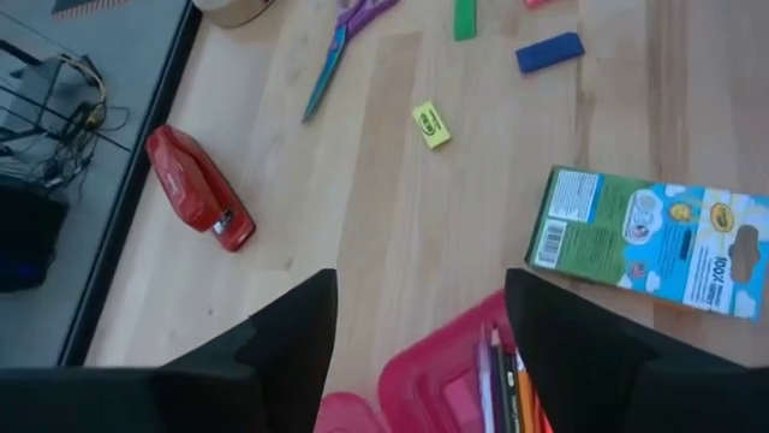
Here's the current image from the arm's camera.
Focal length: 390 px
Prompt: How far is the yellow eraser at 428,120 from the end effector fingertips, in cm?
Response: 25.5

